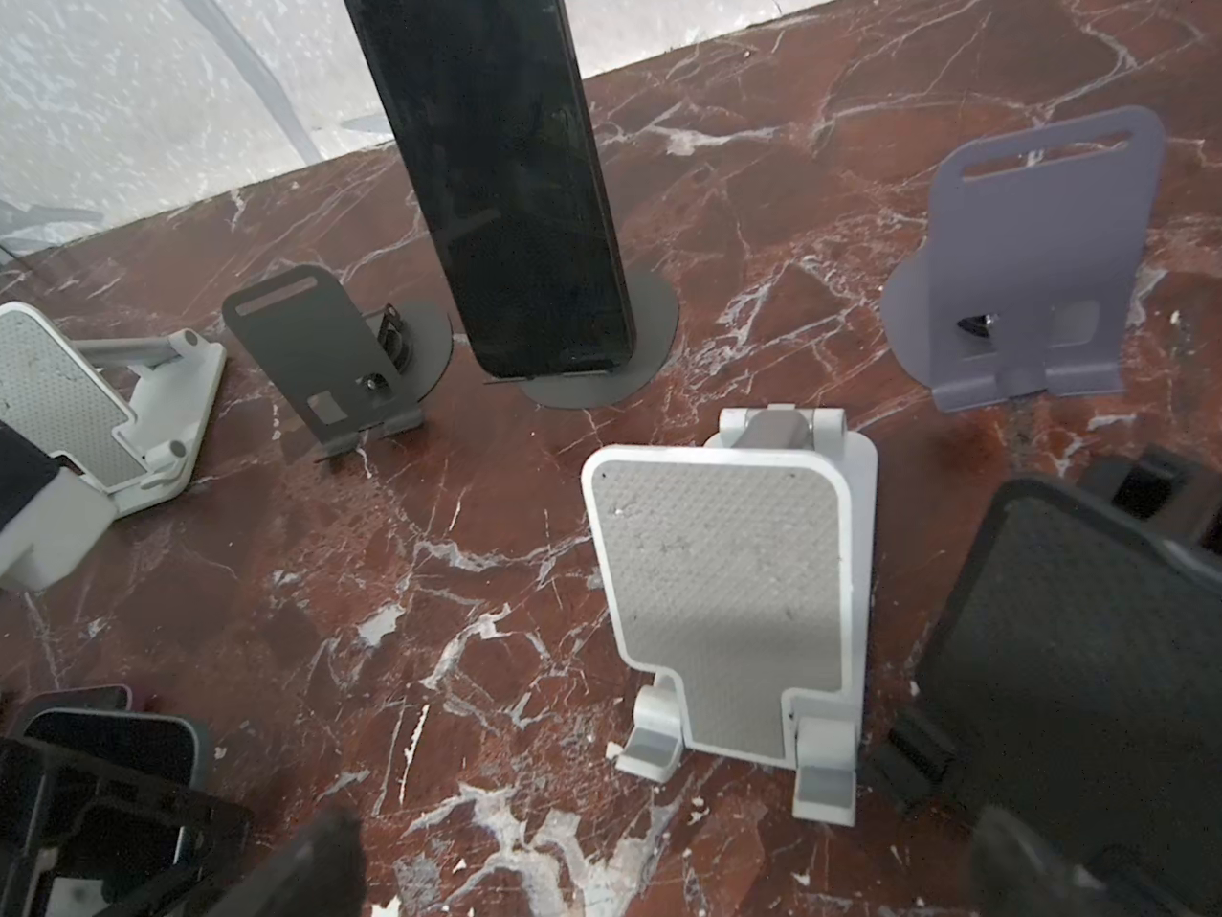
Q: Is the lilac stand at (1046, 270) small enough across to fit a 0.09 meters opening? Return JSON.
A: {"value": true}
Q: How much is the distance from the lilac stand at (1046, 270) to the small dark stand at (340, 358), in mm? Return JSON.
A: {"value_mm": 290}
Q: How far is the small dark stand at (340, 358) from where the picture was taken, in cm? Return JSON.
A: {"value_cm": 30.6}
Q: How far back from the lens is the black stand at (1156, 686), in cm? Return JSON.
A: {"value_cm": 11.5}
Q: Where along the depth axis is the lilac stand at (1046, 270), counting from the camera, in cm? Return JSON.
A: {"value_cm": 19.9}
